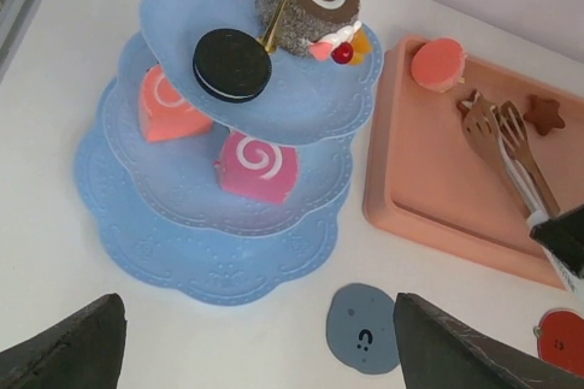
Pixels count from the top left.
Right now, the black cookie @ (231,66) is one hundred ninety-two millimetres from the gripper tips.
